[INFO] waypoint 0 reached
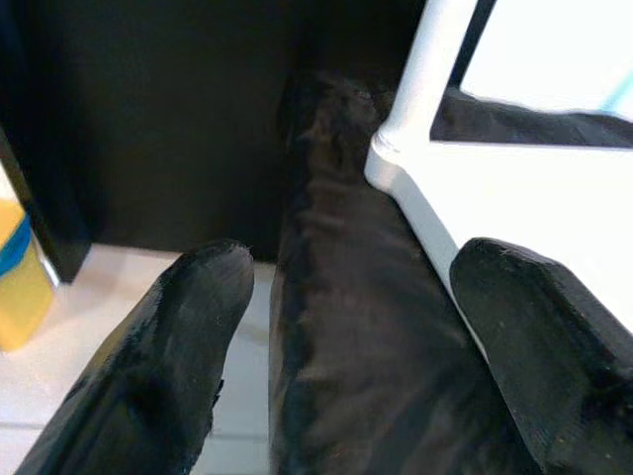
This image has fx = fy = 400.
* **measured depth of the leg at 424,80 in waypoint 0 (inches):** 12.8
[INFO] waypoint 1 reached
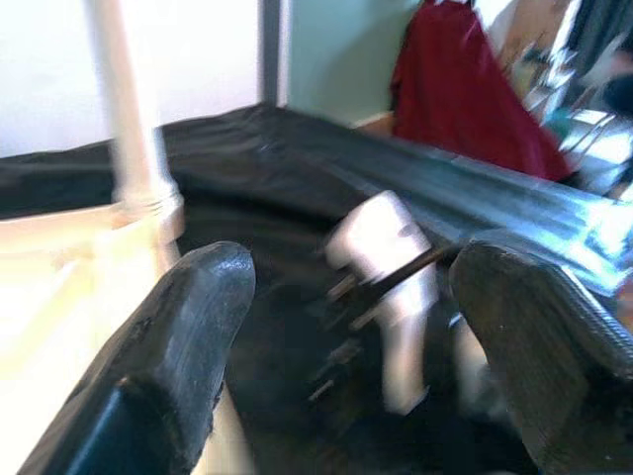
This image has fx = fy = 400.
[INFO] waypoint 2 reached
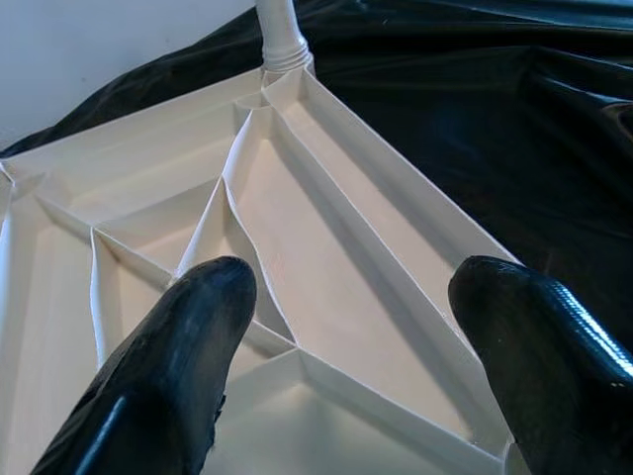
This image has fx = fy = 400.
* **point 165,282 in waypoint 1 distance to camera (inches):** 2.8
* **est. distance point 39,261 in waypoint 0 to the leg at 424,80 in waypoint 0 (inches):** 33.5
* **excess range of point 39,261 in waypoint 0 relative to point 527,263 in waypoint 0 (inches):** 29.4
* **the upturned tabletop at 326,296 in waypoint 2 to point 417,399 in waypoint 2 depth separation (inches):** 1.7
